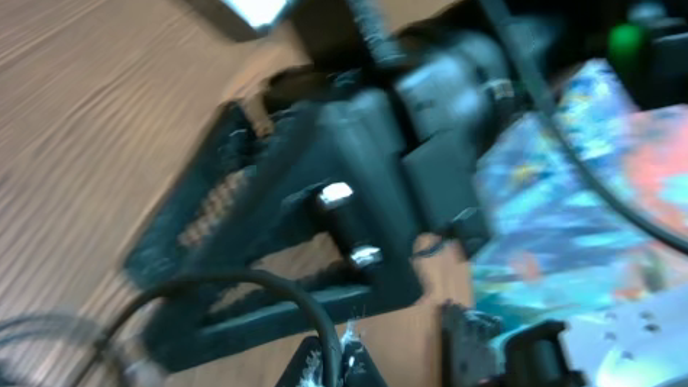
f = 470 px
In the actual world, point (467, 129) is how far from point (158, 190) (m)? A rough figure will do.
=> ~0.41 m
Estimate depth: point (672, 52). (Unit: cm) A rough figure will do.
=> 16 cm or so.
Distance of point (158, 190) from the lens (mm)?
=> The camera is 498 mm from point (158, 190).
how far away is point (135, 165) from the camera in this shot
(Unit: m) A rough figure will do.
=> Its depth is about 0.50 m.
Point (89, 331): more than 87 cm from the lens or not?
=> nope
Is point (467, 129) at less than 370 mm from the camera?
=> yep
